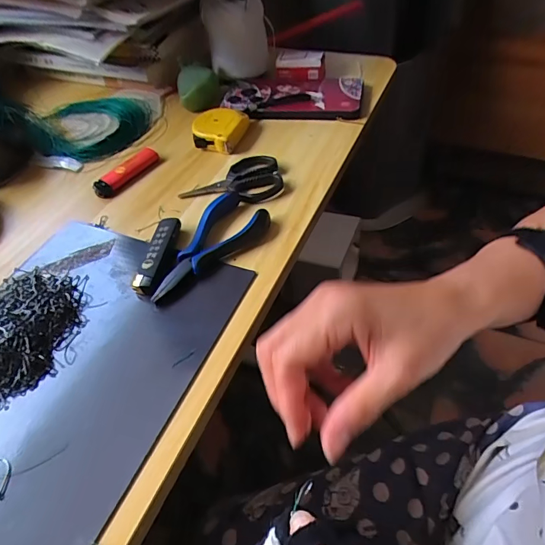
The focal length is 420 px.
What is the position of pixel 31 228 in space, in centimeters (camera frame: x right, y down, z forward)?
(-23.2, -4.3, 40.4)

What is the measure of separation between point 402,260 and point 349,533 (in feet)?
3.561

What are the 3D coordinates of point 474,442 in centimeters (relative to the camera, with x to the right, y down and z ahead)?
(22.0, 18.5, 45.9)

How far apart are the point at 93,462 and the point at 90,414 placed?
0.105 feet

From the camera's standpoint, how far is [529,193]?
1480 mm

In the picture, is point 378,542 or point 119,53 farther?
point 119,53

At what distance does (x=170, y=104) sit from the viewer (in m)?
0.531

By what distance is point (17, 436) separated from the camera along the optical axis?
0.267m

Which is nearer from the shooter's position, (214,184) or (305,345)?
(305,345)

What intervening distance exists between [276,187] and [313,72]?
0.215 metres

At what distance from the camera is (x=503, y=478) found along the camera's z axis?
0.375 meters

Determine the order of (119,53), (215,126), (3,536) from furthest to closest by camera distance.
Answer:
1. (119,53)
2. (215,126)
3. (3,536)

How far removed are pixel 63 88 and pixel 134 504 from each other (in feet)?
2.027

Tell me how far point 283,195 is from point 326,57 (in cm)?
27.1

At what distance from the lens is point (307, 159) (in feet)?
1.411

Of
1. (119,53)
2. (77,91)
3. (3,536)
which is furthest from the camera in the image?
(77,91)

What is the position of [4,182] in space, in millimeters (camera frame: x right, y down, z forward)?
(-290, -97, 454)

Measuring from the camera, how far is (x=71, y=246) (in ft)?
1.242

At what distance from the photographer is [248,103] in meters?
0.487

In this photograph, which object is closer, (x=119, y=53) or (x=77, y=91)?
(x=119, y=53)

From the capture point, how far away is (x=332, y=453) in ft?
0.744

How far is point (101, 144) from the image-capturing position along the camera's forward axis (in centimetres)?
48.0

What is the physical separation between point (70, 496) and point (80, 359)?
9.3 centimetres
